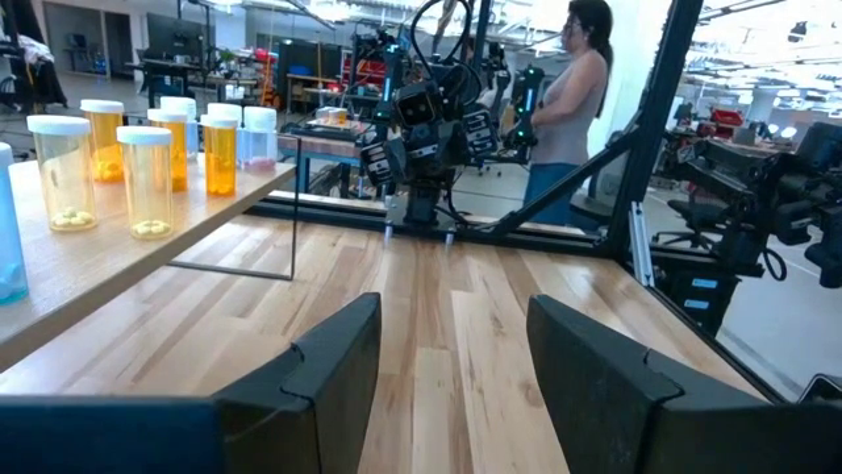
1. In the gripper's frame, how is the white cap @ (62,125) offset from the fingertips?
Left: 20.1 centimeters; up: 3.6 centimeters; forward: 13.3 centimeters
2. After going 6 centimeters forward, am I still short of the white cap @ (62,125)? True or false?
True
